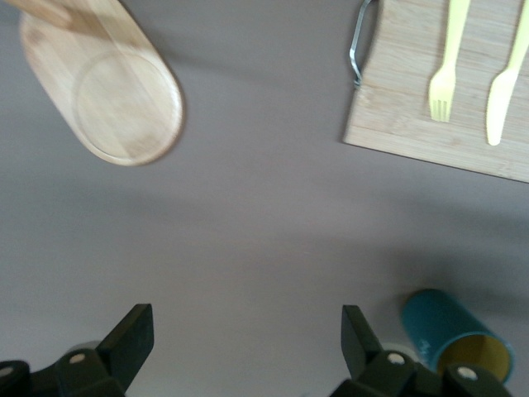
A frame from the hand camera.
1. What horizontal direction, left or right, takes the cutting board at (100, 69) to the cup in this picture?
right
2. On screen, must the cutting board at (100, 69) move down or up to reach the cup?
down
